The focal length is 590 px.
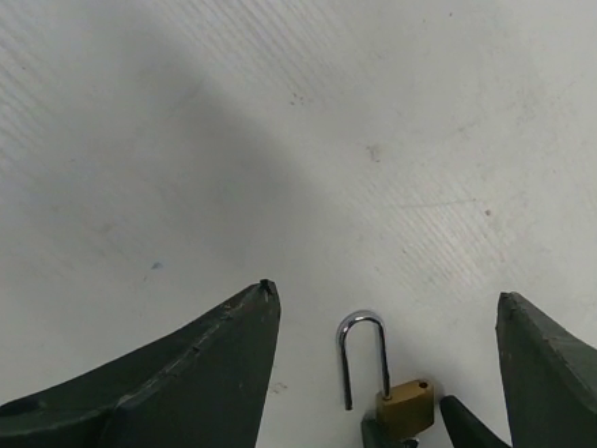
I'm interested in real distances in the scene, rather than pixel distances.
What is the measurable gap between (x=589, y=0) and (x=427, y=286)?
0.153 metres

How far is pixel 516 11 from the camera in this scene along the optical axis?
241 millimetres

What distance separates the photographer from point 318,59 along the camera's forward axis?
0.227 meters

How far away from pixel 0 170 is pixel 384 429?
20.9cm

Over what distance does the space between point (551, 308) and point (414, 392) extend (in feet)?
0.312

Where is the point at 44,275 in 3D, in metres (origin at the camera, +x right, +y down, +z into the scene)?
(-0.091, 0.019, 0.233)

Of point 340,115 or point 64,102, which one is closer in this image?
point 64,102

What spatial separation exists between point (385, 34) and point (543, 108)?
0.296 ft

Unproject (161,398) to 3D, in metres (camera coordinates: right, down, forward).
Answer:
(-0.019, 0.025, 0.088)

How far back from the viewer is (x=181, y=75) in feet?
0.711

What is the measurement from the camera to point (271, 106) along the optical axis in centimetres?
23.0

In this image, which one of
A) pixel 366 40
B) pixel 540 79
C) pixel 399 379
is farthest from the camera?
pixel 399 379

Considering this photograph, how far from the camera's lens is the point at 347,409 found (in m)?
0.302

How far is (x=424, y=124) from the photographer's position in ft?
0.822

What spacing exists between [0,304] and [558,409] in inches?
8.22

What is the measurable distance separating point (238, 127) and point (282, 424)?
0.494ft

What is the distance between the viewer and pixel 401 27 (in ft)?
0.756

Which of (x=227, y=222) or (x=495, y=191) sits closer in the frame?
(x=227, y=222)

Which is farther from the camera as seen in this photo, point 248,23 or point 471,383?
point 471,383

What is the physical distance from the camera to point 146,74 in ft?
0.701

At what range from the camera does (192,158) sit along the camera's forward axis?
23.0 cm

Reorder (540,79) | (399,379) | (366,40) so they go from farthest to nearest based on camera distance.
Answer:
(399,379) → (540,79) → (366,40)

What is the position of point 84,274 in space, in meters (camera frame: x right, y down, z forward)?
(-0.078, 0.019, 0.236)
